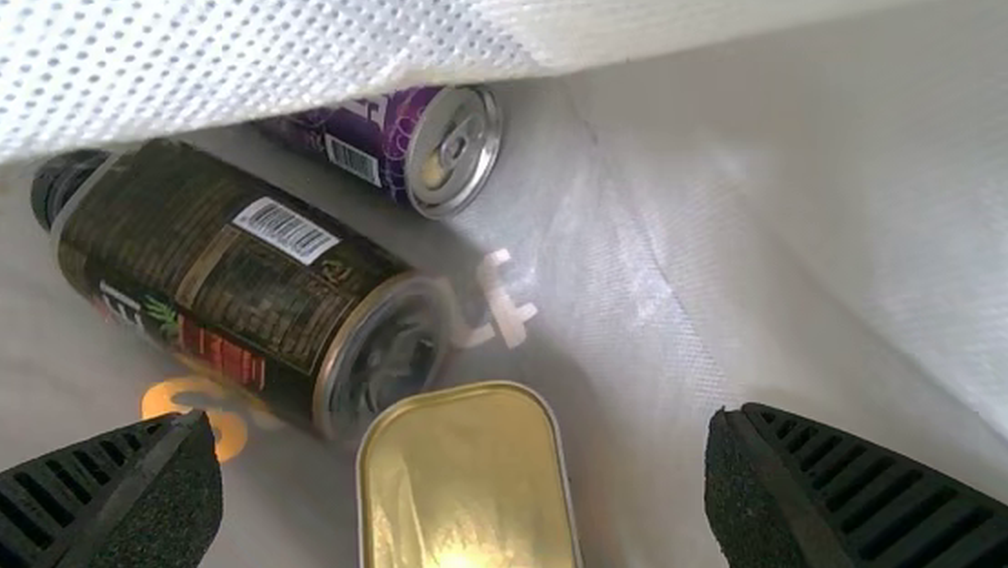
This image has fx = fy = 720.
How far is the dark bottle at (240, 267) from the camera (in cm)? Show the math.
Physical size: about 6.1 cm
Endpoints: (188, 358), (284, 193)
Size in the image = sqrt((284 - 188)^2 + (358 - 193)^2) = 191 px
Distance from the camera = focal length * physical size / size in the image = 720 * 6.1 / 191 = 23.0 cm
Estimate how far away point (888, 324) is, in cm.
23.7
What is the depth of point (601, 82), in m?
0.303
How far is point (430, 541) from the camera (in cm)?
18.5
